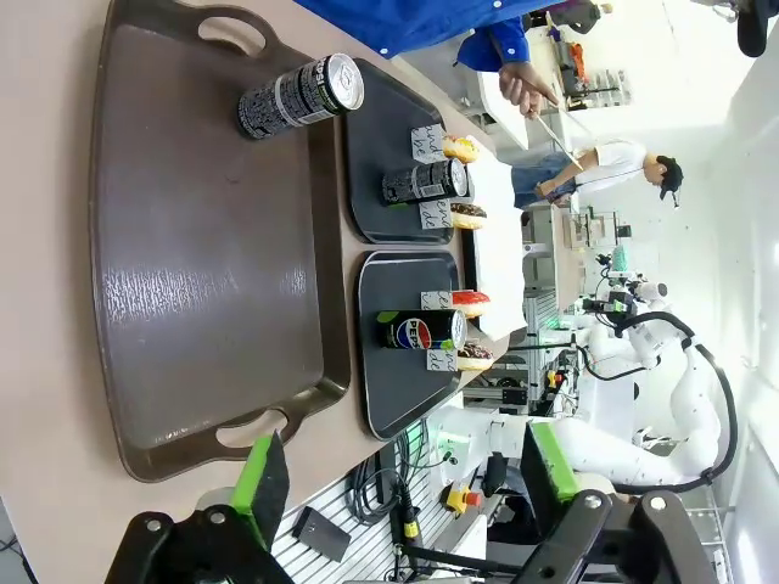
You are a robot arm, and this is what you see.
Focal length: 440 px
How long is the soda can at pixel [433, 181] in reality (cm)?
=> approx. 11 cm
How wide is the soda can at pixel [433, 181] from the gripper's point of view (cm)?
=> approx. 5 cm
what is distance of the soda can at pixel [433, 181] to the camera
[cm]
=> approx. 56 cm
